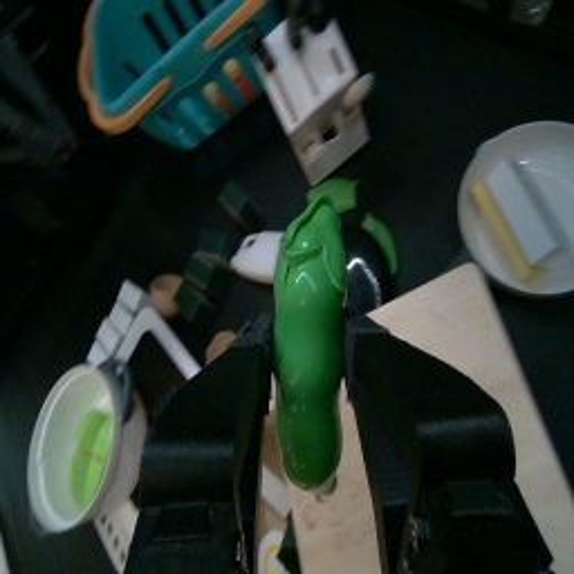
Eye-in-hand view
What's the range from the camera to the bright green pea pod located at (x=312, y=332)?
The depth is 12.0 cm.
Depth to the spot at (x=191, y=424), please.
Depth: 7.7 cm.
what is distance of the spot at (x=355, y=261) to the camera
The camera is 32.7 cm from the spot at (x=355, y=261).
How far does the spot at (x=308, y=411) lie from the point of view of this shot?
12.3 cm from the camera.
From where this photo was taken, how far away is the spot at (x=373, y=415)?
Approximately 11.6 cm.
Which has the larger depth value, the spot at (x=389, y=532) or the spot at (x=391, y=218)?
The spot at (x=391, y=218) is deeper.
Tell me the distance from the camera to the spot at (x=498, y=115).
34.1 cm, roughly.
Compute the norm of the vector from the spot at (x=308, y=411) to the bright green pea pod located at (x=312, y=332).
Roughly 2.1 cm.
